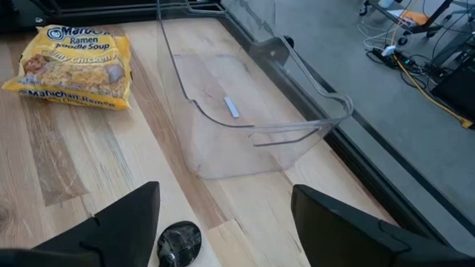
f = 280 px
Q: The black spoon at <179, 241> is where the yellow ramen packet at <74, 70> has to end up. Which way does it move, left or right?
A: Right
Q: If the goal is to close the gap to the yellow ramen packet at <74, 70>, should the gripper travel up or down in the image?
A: Up
